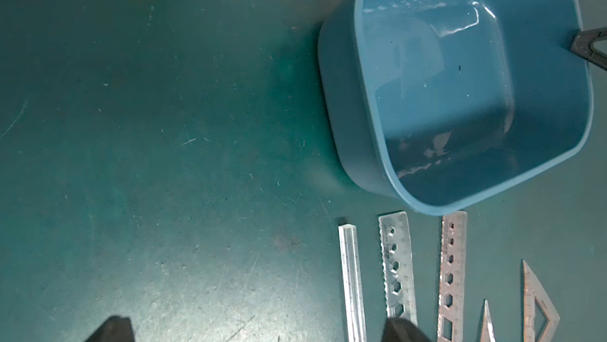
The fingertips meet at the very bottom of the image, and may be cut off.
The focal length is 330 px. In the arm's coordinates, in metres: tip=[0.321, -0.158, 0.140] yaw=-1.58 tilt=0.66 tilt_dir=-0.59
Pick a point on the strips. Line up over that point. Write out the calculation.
Strips: pixel (398, 264)
Spot straight below the gripper: (180, 249)
Gap right in the picture ≈ 0.183 m
Gap up in the picture ≈ -0.027 m
Picture right, in the arm's axes = (cos(yaw), sin(yaw)) = (cos(-1.58), sin(-1.58)) = (-0.009, -1.000)
Picture up, in the arm's axes = (-sin(yaw), cos(yaw)) = (1.000, -0.009)
Move = gap right * picture right + gap up * picture up = 0.183 * (-0.009, -1.000) + (-0.027) * (1.000, -0.009) = (-0.029, -0.183) m
Goal = tip + move = (0.321, -0.158) + (-0.029, -0.183) = (0.292, -0.341) m
Length of the move = sqrt((-0.029)^2 + (-0.183)^2) = 0.185 m
Lined up to begin with (within 0.02 m)? 0.185 >= 0.02, so no
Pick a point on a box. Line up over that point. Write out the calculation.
Box: pixel (336, 83)
Spot straight below the gripper: (180, 249)
Gap right in the picture ≈ 0.099 m
Gap up in the picture ≈ 0.103 m
Picture right, in the arm's axes = (cos(yaw), sin(yaw)) = (cos(-1.58), sin(-1.58)) = (-0.009, -1.000)
Picture up, in the arm's axes = (-sin(yaw), cos(yaw)) = (1.000, -0.009)
Move = gap right * picture right + gap up * picture up = 0.099 * (-0.009, -1.000) + 0.103 * (1.000, -0.009) = (0.102, -0.100) m
Goal = tip + move = (0.321, -0.158) + (0.102, -0.100) = (0.423, -0.258) m
Length of the move = sqrt(0.102^2 + (-0.100)^2) = 0.143 m
Lined up to begin with (within 0.02 m)? 0.143 >= 0.02, so no
